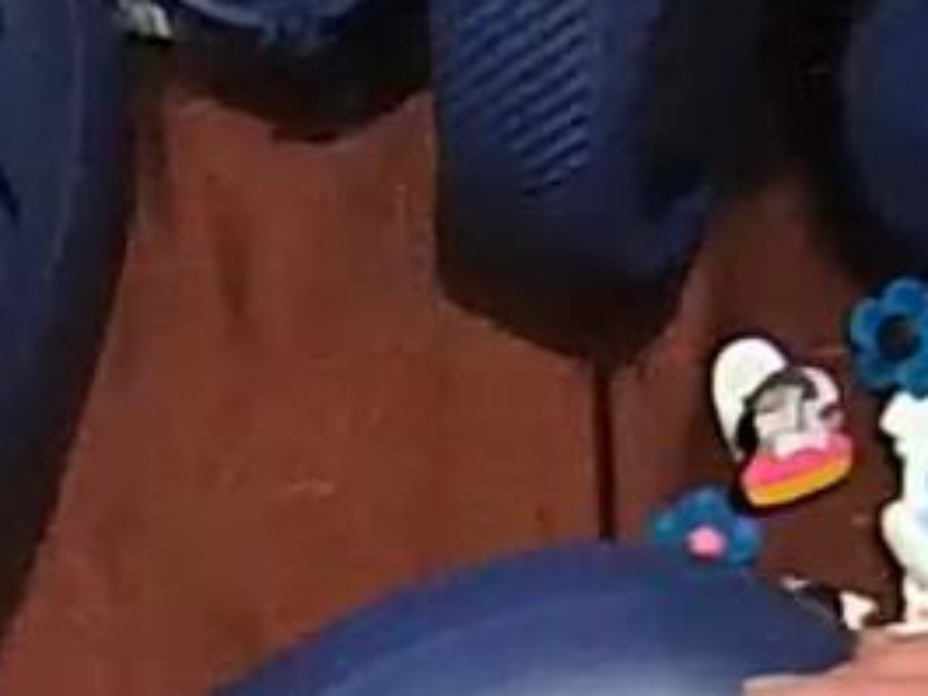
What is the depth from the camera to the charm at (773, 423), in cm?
44.0
